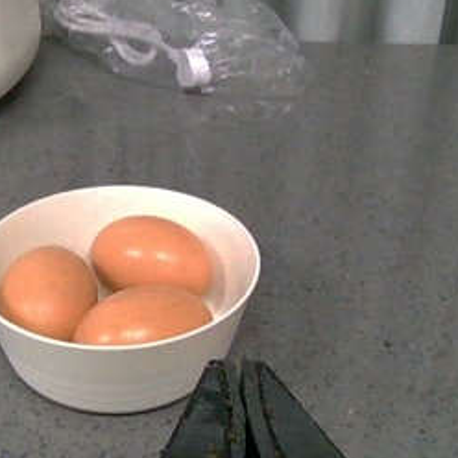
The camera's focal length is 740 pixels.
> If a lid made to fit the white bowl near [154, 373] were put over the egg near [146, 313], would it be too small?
No.
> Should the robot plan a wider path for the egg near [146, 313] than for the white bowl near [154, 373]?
No.
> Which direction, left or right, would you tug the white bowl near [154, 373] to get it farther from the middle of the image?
Left.
